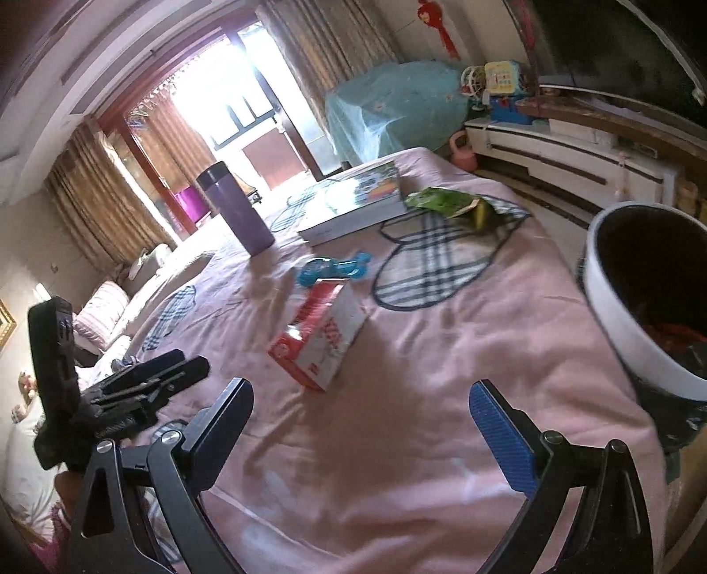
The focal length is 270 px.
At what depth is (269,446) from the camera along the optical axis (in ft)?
0.630

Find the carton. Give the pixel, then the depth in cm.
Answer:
[320, 335], 20.7 cm

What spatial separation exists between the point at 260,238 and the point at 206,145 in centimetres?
352.3

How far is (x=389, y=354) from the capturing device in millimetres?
210

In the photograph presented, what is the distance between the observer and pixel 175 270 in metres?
1.390

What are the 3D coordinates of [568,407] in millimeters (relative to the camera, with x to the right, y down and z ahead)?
(123, 61, 117)

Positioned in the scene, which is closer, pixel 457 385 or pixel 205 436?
pixel 205 436

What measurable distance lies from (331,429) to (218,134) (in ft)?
13.046

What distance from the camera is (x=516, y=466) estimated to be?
0.212 feet

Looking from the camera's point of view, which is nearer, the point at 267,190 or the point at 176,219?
the point at 176,219

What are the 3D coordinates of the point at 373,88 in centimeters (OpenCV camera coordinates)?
(9.2, -142.5, 139.7)

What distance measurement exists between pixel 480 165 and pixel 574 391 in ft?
5.417

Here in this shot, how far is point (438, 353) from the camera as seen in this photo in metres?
0.191

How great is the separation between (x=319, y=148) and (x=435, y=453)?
99.37 inches

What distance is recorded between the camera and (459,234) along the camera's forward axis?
0.884ft

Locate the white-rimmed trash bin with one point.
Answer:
[627,318]

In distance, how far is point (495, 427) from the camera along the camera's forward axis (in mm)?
83

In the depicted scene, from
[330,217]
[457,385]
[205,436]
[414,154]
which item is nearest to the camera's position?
[205,436]

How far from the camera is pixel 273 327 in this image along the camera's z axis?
0.995 feet
